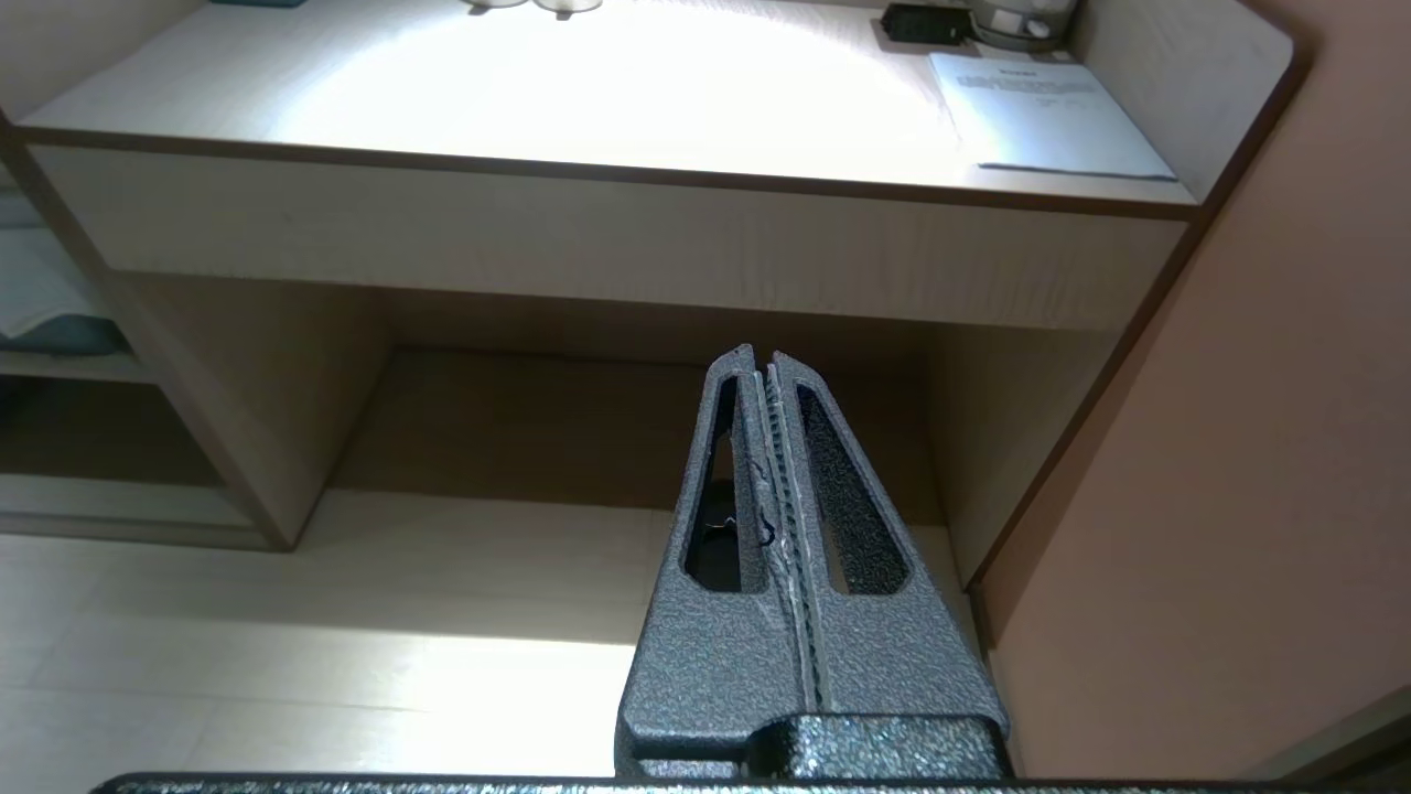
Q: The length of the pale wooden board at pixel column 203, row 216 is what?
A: 111.8 cm
